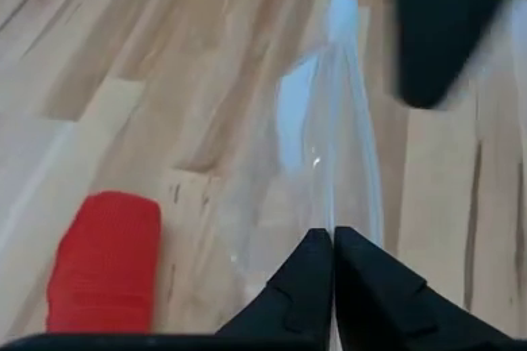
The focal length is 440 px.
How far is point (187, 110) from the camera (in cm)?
37.1
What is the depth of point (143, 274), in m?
0.266
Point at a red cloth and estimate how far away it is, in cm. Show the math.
Position in the image: (104, 272)
Edge pixels: (55, 259), (156, 268)
Span in the image = √((156 - 55)² + (268 - 259)²) = 101 px
Real span ≈ 6.3 cm
Distance = focal length × real span / span in the image = 440 × 6.3 / 101 = 27.4 cm
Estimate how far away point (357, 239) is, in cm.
9.4
